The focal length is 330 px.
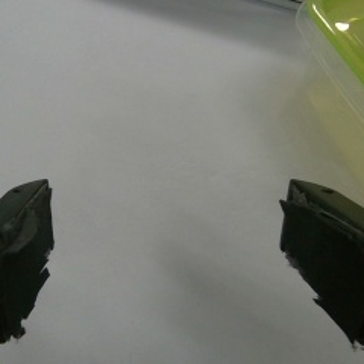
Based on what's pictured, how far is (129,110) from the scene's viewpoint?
0.604 ft

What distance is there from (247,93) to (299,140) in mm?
39

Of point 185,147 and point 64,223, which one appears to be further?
point 185,147

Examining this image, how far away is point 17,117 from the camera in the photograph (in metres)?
0.180

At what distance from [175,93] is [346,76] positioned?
8.6cm

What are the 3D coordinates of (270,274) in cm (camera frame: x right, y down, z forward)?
(3.7, 3.9, 14.4)

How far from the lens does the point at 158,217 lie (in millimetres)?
154

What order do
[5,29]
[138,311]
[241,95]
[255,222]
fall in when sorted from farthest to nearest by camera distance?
[5,29] > [241,95] > [255,222] > [138,311]

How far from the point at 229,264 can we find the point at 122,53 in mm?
143

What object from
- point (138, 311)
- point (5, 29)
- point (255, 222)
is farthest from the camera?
point (5, 29)

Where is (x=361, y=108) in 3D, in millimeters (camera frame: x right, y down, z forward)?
(69, -28, 137)

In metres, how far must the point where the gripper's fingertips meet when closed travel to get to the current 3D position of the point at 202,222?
0.045

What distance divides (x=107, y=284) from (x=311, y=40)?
0.456 ft

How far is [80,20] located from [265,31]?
0.123 metres

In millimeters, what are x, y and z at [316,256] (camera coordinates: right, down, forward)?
(33, 19, 88)

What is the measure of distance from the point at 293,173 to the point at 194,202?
50 mm

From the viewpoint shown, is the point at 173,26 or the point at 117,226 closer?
the point at 117,226

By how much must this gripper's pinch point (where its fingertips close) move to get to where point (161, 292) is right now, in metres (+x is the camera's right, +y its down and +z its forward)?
(-0.003, 0.038, 0.026)

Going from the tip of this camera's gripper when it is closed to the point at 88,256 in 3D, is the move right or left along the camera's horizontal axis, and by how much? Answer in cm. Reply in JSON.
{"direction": "left", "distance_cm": 3.6}

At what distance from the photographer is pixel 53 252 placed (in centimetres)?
14.4

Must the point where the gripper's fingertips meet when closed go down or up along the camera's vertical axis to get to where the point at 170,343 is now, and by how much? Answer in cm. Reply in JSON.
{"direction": "down", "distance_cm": 5.5}

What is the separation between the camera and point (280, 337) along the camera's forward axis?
13.3 centimetres

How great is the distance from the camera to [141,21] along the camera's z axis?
21.9cm

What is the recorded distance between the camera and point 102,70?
0.650 ft

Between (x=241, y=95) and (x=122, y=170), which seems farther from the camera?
(x=241, y=95)

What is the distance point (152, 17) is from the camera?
8.69 inches

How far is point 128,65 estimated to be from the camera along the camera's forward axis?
0.657ft
